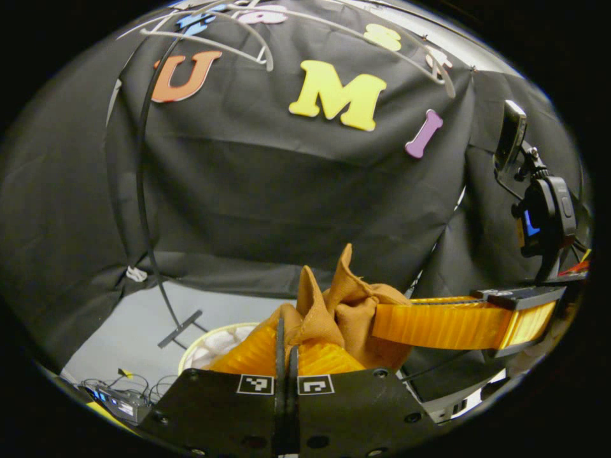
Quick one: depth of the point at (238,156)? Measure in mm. I'd estimate 676 millimeters.
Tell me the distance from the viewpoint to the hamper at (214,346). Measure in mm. About 427 millimeters.
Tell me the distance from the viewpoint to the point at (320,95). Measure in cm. Estimated at 57 centimeters.
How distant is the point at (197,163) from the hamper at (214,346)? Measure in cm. That's roughly 71 centimeters.
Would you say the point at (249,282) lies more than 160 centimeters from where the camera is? no
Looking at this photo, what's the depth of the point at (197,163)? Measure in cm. Roughly 66 centimeters.
